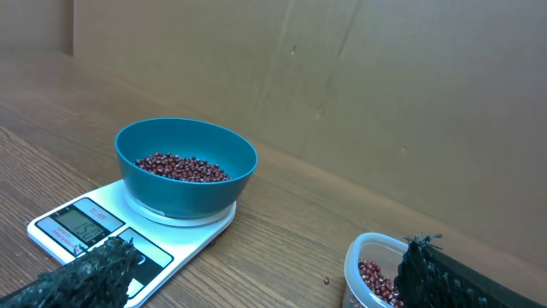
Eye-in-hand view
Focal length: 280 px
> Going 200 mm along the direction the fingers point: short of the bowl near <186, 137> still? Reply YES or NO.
YES
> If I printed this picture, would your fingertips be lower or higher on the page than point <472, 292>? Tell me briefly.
In the picture, the fingertips appear higher than point <472, 292>.
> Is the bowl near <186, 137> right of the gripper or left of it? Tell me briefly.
Left, as far as I can tell.
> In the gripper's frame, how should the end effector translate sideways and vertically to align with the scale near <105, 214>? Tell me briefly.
Move the gripper 189 mm left and 123 mm down.
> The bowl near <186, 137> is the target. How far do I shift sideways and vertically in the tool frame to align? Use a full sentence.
It's 127 mm left and 79 mm down in the gripper's frame.
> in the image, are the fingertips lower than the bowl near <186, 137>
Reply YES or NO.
YES.
